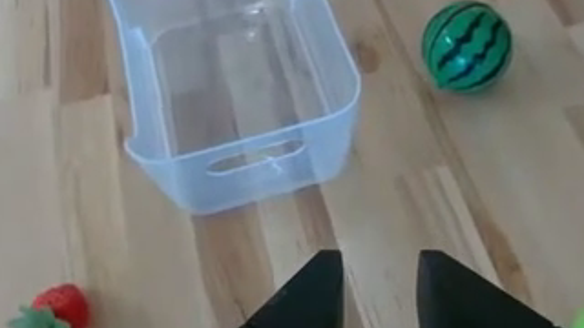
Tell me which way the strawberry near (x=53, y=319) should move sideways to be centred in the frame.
right
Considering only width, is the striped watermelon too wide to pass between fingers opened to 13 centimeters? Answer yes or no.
no
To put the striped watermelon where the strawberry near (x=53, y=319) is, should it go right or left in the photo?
left
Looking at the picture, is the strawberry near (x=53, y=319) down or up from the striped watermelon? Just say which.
down
